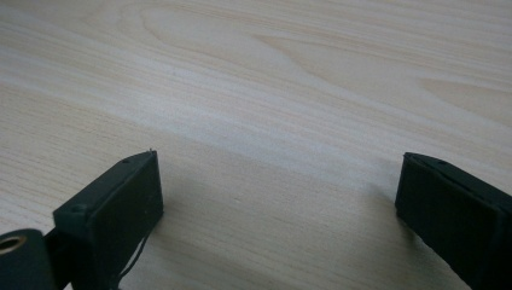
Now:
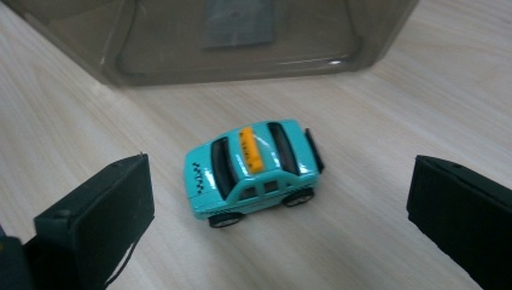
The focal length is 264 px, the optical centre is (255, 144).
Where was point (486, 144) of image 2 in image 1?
[79, 73]
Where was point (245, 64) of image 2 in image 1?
out of view
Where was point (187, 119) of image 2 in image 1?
out of view
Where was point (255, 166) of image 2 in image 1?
out of view
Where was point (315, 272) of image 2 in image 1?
out of view
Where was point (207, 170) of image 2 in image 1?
out of view
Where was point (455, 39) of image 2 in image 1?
out of view
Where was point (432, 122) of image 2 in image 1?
[29, 66]
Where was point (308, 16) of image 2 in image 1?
out of view
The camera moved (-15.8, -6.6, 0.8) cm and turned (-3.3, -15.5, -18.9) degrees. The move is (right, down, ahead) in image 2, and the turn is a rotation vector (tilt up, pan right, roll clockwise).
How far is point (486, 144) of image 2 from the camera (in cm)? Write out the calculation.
Same point in image 1: (79, 73)
Lens distortion: small
Without the rotation = (79, 73) rotated by (3.3, 15.5, 18.9) degrees = (195, 28)
Disparity in x = 195 - 486 = -291 px
Pixels from centre = 195 - 255 = -60 px
Depth = (focal length · move right - pixels from centre · move ahead) / disparity = (264 · (-15.8) - (-60) · 0.8) / (-291) = (-4171.2 - (-48)) / (-291) = -4123.2 / (-291) = 14.2 cm
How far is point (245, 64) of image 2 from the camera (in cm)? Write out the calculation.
Same point in image 1: out of view, so can't triangulate
Depth by eye ≈ 17.5 cm
